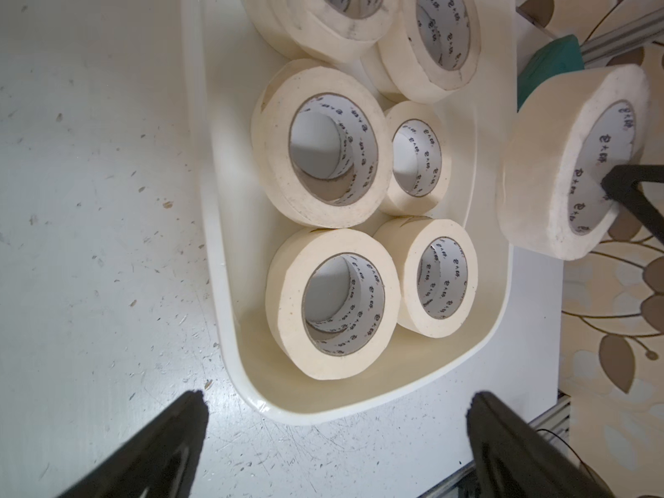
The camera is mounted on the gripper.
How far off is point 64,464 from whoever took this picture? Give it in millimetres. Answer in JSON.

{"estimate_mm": 206}

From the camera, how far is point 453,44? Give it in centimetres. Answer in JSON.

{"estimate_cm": 30.5}

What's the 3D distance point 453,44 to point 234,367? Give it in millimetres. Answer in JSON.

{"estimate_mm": 368}

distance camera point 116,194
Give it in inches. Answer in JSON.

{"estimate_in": 8.3}

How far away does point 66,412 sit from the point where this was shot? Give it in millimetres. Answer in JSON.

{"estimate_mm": 205}

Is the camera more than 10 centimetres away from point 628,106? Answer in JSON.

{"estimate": true}

